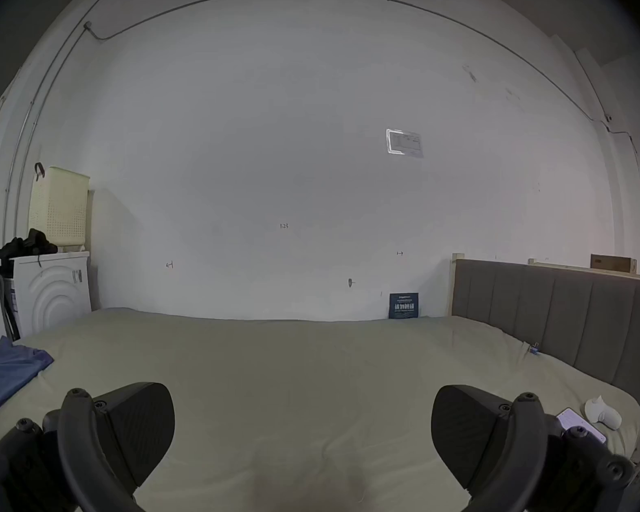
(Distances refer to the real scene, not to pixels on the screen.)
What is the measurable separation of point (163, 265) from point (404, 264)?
131.1cm

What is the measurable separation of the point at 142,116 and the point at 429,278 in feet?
6.773

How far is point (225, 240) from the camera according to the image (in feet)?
3.637

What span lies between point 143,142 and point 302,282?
1.326 meters

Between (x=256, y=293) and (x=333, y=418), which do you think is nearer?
(x=333, y=418)

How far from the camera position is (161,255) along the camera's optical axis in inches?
42.55

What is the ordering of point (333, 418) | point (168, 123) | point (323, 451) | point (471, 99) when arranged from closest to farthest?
point (323, 451), point (333, 418), point (168, 123), point (471, 99)

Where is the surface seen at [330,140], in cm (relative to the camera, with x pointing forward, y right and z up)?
(114.4, 6.2, 61.5)

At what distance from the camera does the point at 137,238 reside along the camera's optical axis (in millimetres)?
1066

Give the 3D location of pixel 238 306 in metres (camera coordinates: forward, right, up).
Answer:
(1.116, -0.414, -0.258)

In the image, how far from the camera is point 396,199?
3.870 ft

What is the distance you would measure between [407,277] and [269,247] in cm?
74.3

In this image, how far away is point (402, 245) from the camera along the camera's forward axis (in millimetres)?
1187

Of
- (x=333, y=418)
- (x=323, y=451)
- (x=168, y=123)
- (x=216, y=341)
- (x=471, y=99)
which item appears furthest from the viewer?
(x=471, y=99)

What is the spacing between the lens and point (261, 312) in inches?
44.28

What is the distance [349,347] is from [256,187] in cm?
86.5

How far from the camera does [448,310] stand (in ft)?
3.803

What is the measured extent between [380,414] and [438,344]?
453 millimetres

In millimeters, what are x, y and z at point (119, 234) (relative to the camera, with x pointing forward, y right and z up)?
(1053, -1214, 157)

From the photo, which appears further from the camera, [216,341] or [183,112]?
[183,112]

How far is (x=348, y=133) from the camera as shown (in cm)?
115.1

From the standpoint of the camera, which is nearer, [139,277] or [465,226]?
[139,277]

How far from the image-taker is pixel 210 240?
3.617 feet
